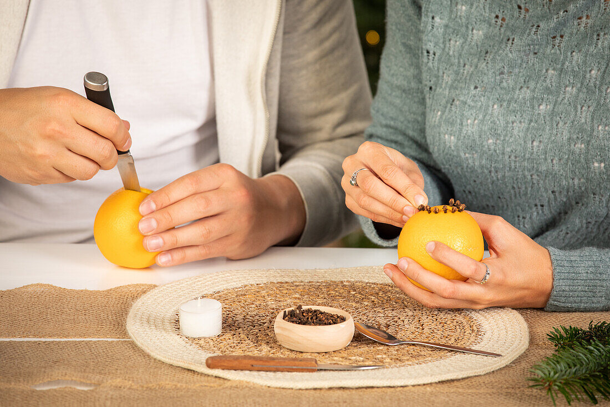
Roughly how long would you say the paring knife at (279, 363) is? Tell me briefly.
I'd put the paring knife at (279, 363) at 15.7 centimeters.
Guess the length of the wooden bowl at (314, 332). Tell me briefly.
I'd guess 7.2 centimeters.
The metal spoon, length end to end? Tell me briefly.
It's 14.1 centimeters long.
